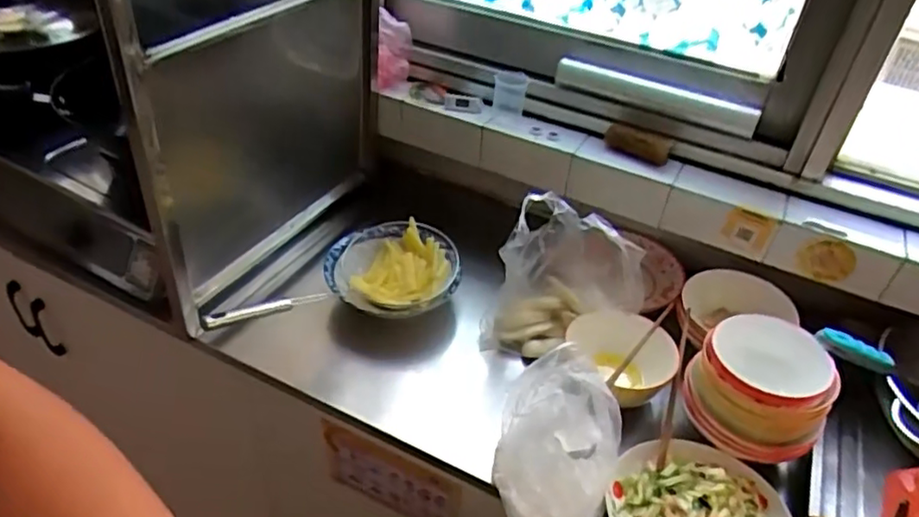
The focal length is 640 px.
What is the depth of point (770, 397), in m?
0.706
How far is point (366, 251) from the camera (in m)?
0.946
